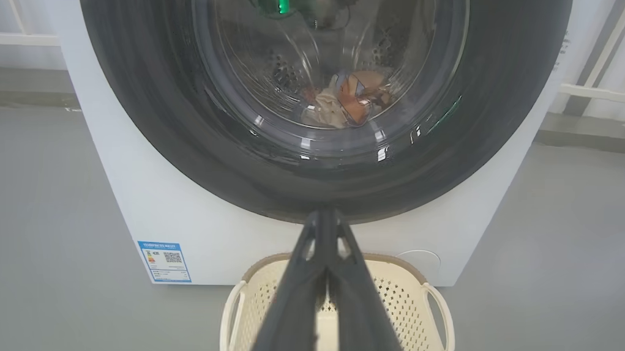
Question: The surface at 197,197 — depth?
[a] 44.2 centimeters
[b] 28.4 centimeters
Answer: [a] 44.2 centimeters

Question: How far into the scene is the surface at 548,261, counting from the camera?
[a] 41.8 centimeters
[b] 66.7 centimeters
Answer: [b] 66.7 centimeters

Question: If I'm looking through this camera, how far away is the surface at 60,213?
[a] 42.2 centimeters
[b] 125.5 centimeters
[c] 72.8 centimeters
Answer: [c] 72.8 centimeters

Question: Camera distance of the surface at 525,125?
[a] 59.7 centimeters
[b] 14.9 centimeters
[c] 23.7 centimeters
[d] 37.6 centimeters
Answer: [d] 37.6 centimeters

